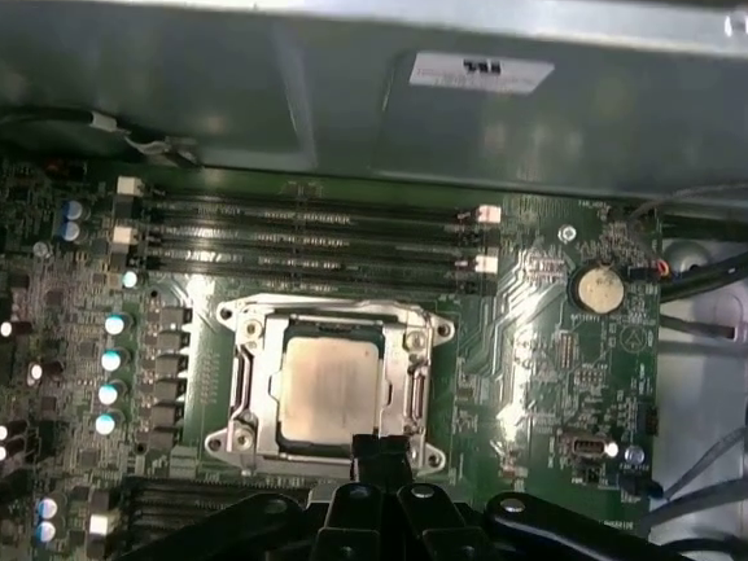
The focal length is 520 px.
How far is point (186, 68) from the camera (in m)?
0.13
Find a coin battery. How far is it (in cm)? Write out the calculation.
Position in the image: (599, 286)
Opposite edges: (568, 282), (624, 293)
Size in the image = √((624 − 568)² + (293 − 282)²) = 57 px
True size ≈ 2.3 cm
Depth = focal length × true size ÷ size in the image = 520 × 2.3 ÷ 57 = 21.0 cm
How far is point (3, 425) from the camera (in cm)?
20.6
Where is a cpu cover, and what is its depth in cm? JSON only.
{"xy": [418, 391], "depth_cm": 21.5}
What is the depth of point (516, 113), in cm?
14.0
